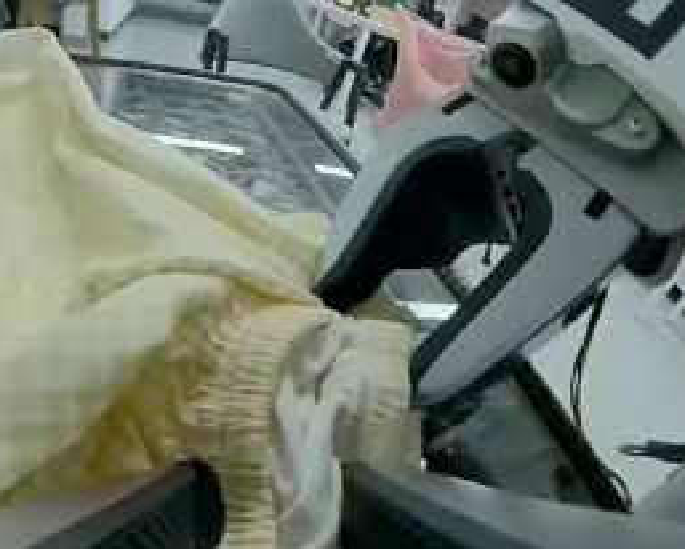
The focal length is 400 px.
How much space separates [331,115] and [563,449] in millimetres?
1332

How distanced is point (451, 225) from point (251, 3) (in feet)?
4.388

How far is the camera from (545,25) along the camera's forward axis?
116mm

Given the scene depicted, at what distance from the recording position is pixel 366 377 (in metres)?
0.122

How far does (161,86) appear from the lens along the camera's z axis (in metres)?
0.381

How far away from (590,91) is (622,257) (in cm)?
5.3

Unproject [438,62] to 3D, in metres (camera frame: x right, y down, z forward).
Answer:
(0.456, -0.945, 1.719)

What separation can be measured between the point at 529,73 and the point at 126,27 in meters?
4.608

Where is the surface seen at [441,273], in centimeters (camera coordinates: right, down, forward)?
(6.5, -0.1, 26.8)

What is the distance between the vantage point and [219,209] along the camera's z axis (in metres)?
0.162

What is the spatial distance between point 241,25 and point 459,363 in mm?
1360

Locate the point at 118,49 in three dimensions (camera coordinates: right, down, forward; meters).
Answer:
(-1.779, -1.905, 2.735)

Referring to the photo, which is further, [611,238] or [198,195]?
[198,195]

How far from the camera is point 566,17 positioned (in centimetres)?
11.2

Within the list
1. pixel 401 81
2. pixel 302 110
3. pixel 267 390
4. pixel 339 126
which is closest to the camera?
pixel 267 390

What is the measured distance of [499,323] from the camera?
0.126 meters

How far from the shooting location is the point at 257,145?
13.56 inches

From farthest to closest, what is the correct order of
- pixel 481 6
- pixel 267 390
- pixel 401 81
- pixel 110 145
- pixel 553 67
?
1. pixel 481 6
2. pixel 401 81
3. pixel 110 145
4. pixel 553 67
5. pixel 267 390

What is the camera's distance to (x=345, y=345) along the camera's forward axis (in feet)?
0.424

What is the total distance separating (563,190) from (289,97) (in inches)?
16.07

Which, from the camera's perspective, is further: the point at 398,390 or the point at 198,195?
the point at 198,195

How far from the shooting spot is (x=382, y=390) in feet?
0.397

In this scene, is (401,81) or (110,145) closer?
(110,145)
